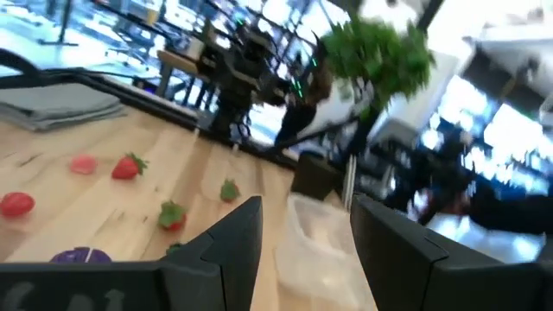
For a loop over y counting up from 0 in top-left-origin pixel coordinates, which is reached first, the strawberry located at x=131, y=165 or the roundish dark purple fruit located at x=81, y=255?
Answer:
The strawberry
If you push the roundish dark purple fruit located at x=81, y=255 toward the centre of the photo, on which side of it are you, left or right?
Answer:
Left
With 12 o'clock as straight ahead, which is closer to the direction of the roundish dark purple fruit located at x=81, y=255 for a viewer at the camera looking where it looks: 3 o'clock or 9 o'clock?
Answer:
9 o'clock
